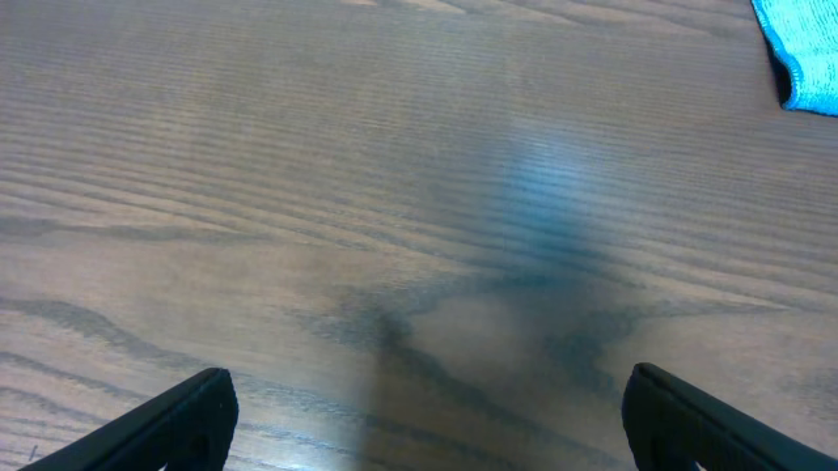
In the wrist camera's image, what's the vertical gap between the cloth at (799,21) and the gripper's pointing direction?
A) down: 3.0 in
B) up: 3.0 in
B)
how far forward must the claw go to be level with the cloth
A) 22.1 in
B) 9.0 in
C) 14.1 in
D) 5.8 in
B)
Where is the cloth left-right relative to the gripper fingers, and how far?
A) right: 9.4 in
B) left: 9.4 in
A)
